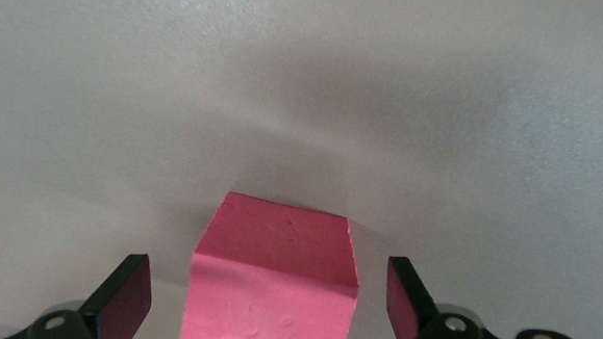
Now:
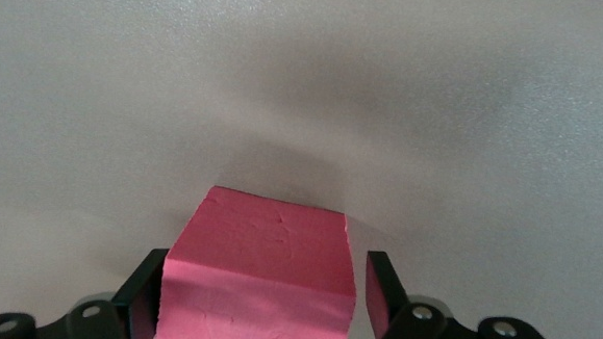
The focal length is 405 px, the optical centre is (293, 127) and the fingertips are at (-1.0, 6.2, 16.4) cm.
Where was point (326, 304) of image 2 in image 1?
[332, 294]
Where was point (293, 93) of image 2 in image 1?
[302, 109]
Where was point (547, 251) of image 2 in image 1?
[530, 253]
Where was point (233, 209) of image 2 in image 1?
[248, 212]
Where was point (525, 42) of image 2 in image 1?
[508, 65]
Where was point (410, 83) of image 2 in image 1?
[407, 101]
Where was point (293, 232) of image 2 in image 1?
[302, 233]
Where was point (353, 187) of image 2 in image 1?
[355, 194]
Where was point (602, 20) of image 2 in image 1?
[576, 47]
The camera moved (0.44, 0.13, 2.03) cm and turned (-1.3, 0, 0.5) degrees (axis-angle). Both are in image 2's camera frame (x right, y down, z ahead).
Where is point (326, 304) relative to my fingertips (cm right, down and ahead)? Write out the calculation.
Same point in image 1: (332, 294)
Lens distortion: small
Corrected for the turn = (332, 294) rotated by (1.3, 0, -0.5) degrees = (333, 283)
Parallax in y = 283 - 304 = -21 px
Pixels from centre = 283 - 127 = 156 px
Depth = (focal length · move down - pixels from centre · move ahead) / parallax = (405 · 0.13 - 156 · 2.03) / (-21) = (52.65 - 316.68) / (-21) = -264.03 / (-21) = 12.6 cm
Right of the camera = (x - centre x) · depth / focal length = (326 - 293) · 12.6 / 405 = 1.0 cm
Down from the camera = (y - centre y) · depth / focal length = (304 - 127) · 12.6 / 405 = 5.5 cm
From the fingertips = (right, down, depth) - fingertips = (1.0, 5.5, 12.6) - (-1.0, 6.2, 16.4) = (2.0, -0.7, -3.8) cm
Between the fingers? maybe
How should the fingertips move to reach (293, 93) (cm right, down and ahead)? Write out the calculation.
Same point in image 1: (302, 109)
Lens distortion: small
Corrected for the turn = (302, 109) rotated by (1.3, 0, -0.5) degrees = (302, 100)
Parallax in x = 302 - 293 = 9 px, too small to triangulate
Depth ≈ 17.0 cm
Right of the camera = (x - centre x) · depth / focal length = (293 - 293) · 17.0 / 405 = 0.0 cm
Down from the camera = (y - centre y) · depth / focal length = (93 - 127) · 17.0 / 405 = -1.4 cm
From the fingertips = (right, down, depth) - fingertips = (0.0, -1.4, 17.0) - (-1.0, 6.2, 16.4) = (1.0, -7.6, 0.6) cm
Between the fingers? no
